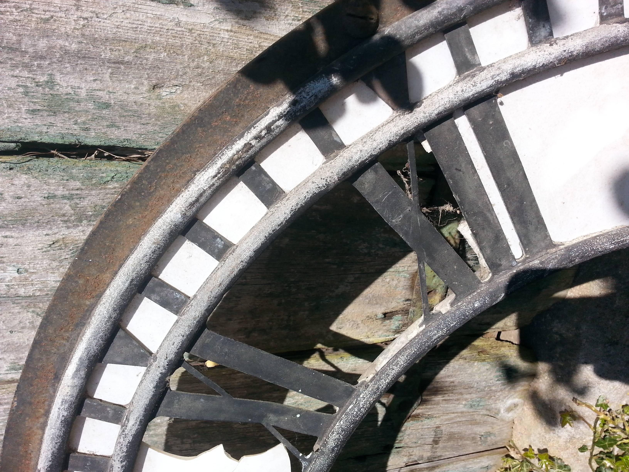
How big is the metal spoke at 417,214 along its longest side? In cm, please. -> 17.5 cm
